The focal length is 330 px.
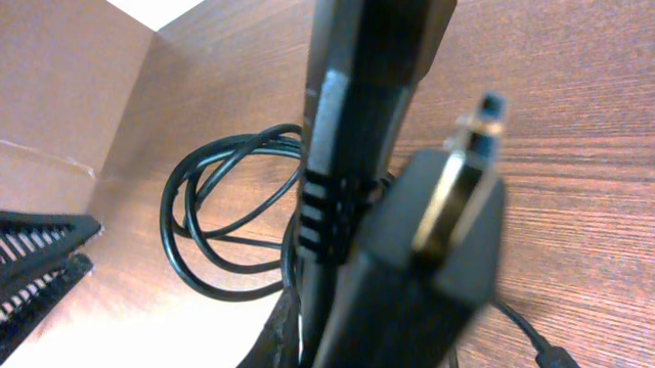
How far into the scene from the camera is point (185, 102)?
2.046 feet

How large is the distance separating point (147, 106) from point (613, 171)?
81.6cm

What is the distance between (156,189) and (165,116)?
17.0 centimetres

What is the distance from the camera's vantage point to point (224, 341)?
35.7 cm

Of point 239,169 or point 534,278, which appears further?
point 239,169

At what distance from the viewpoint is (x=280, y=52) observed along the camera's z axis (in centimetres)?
46.6

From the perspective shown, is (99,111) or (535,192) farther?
(99,111)

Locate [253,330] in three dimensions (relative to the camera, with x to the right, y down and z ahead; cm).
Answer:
(-7.2, 14.9, 33.6)

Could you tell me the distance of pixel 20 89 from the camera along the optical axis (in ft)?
2.31

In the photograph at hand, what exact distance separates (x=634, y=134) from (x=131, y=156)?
31.32 inches

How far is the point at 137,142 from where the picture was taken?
0.72 metres

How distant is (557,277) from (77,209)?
939mm

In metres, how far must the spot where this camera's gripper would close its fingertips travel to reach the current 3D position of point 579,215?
0.19

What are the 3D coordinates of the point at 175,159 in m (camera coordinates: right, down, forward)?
(-0.258, -0.041, 0.572)

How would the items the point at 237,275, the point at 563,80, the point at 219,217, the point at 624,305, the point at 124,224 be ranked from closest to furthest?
the point at 624,305 < the point at 563,80 < the point at 237,275 < the point at 219,217 < the point at 124,224

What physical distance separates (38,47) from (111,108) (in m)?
0.18

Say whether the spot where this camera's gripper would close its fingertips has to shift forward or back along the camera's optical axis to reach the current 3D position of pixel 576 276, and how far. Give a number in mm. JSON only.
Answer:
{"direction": "forward", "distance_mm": 96}

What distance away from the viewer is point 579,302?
0.19 metres

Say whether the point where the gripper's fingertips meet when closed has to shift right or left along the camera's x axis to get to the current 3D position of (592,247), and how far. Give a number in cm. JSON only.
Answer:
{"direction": "right", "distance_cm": 15.4}

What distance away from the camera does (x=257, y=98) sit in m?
0.47

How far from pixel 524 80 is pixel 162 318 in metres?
0.49

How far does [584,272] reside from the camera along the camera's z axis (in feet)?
0.62

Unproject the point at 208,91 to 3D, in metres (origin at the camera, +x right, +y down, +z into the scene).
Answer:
(-0.202, -0.161, 0.577)

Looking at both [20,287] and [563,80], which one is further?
[563,80]

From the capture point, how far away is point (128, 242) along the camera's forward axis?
23.18 inches

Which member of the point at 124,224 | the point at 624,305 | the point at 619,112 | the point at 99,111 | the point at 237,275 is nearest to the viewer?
the point at 624,305

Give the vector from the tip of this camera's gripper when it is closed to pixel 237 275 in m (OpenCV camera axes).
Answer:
(-0.098, 0.070, 0.282)
